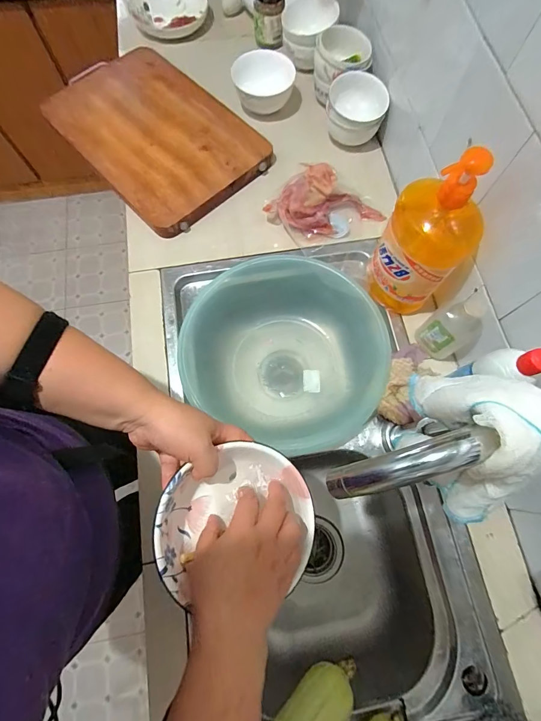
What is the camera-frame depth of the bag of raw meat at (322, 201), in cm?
62.1
